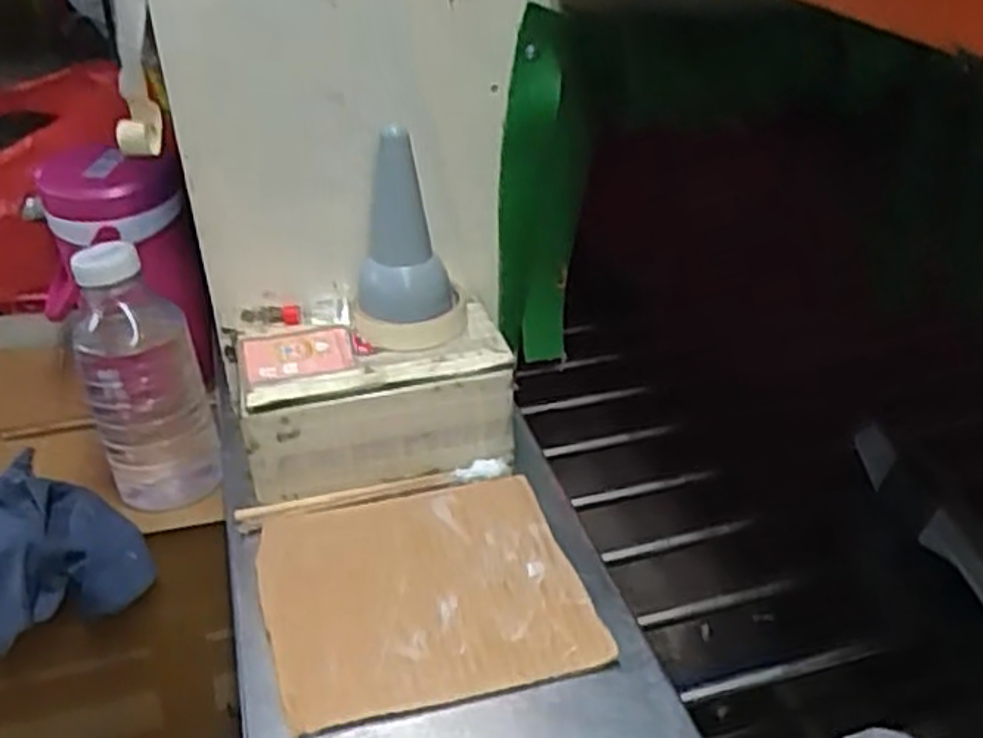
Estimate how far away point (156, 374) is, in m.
0.720
